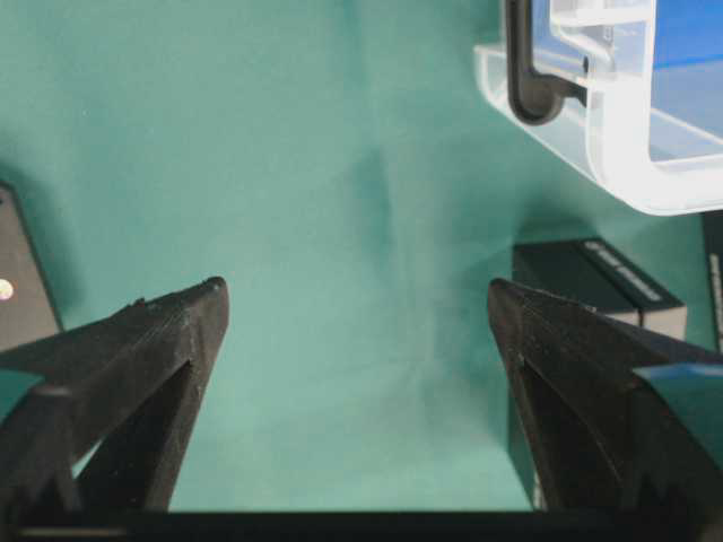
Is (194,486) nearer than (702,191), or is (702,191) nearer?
(702,191)

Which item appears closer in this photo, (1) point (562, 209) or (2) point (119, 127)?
(2) point (119, 127)

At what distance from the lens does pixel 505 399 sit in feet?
1.44

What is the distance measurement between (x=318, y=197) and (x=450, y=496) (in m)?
0.22

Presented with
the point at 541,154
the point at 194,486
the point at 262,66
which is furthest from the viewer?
the point at 194,486

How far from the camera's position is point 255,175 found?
14.37 inches

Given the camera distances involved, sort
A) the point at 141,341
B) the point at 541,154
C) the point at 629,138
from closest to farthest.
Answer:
the point at 141,341
the point at 629,138
the point at 541,154

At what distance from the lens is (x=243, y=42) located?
0.34 meters

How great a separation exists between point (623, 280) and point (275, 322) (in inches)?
7.19

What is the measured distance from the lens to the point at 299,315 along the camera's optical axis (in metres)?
0.40

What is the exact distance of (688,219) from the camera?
0.41 meters

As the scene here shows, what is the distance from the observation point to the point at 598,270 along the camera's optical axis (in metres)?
0.36

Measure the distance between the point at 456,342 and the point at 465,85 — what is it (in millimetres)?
147

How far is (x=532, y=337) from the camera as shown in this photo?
13.2 cm

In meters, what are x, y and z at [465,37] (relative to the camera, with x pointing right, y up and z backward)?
(0.057, 0.112, -0.354)

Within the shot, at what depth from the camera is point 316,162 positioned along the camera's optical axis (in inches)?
14.43

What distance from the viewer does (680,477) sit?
0.09m

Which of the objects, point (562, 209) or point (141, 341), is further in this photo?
point (562, 209)

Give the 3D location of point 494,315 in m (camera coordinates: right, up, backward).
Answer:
(0.032, -0.011, -0.158)

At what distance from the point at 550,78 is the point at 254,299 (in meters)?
0.20

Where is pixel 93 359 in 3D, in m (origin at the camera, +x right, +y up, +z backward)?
(-0.039, -0.014, -0.109)

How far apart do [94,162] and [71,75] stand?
0.04m

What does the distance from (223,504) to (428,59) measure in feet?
0.95
